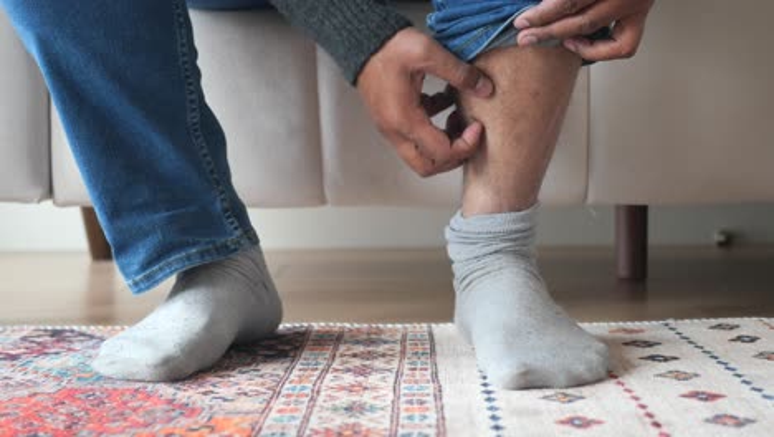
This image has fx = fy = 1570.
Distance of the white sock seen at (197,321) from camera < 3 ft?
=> No.
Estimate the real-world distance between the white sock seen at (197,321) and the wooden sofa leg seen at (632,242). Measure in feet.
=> 3.4 ft.
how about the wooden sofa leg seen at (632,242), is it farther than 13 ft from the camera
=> No.
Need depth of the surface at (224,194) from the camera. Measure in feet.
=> 5.5 ft.
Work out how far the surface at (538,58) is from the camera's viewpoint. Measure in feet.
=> 5.2 ft.
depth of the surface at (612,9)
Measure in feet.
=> 5.1 ft.
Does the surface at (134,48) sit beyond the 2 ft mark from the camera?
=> Yes.
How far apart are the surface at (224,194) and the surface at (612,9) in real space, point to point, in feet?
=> 1.5 ft.
